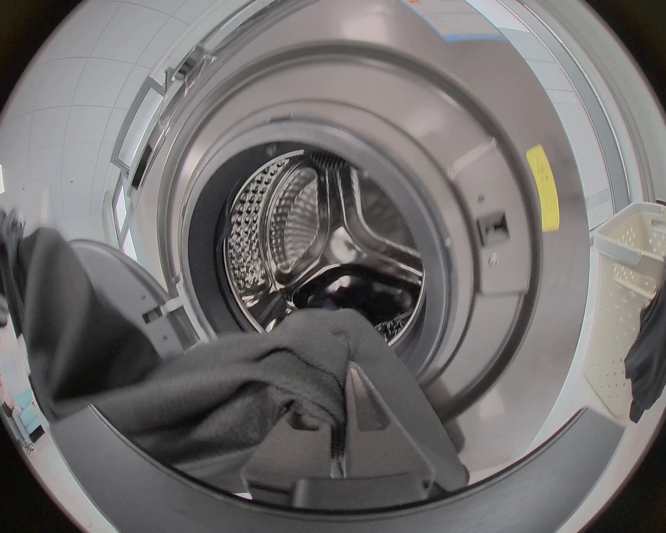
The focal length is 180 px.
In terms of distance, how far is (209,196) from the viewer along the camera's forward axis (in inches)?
7.02

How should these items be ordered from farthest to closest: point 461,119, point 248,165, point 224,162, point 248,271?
point 248,271
point 248,165
point 224,162
point 461,119

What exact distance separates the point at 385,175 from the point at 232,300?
29.3cm

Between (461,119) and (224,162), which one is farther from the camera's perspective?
(224,162)

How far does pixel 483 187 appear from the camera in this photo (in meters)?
0.090

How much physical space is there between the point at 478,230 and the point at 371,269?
0.320m

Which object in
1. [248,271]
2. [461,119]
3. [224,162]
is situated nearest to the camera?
[461,119]

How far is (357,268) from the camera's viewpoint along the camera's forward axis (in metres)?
0.427

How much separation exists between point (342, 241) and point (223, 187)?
11.06 inches

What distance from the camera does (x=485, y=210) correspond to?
0.306ft

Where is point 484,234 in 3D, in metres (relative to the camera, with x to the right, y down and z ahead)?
(0.100, -0.021, 0.097)

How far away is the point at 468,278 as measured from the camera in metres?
0.107

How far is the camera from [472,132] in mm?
81

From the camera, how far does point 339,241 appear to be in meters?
0.420

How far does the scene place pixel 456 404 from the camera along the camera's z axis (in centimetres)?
13.5

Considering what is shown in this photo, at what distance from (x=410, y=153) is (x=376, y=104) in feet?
0.146

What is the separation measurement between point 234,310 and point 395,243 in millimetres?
347

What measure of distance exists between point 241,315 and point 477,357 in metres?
0.327

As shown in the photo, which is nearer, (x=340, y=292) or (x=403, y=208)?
(x=403, y=208)

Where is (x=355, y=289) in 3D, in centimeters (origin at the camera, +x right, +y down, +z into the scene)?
(5.6, 5.8, 46.2)

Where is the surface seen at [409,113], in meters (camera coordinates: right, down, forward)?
(0.051, -0.102, 0.092)

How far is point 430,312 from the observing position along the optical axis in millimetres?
121
